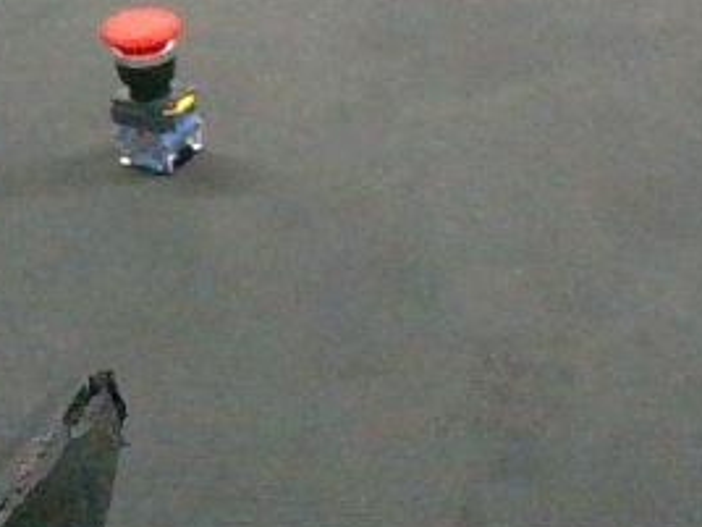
Estimate the distance from the camera to pixel (106, 308).
0.467 meters
How far does the camera sit from pixel (391, 499)?
0.375 meters
What is the distance between the camera and pixel (451, 415)?
0.406 meters
Compute the depth difference, pixel (661, 263) minus pixel (365, 502).
0.104 meters
Which is nearer in depth, pixel (265, 211) or pixel (595, 38)?
pixel (265, 211)
In the actual world, pixel (106, 308) is how far from pixel (595, 38)?
0.389 meters
Give an estimate of the distance between pixel (365, 502) and pixel (265, 211).
0.190 meters
Based on this photo, what's the distance between pixel (661, 263) and pixel (451, 415)?
0.140 meters
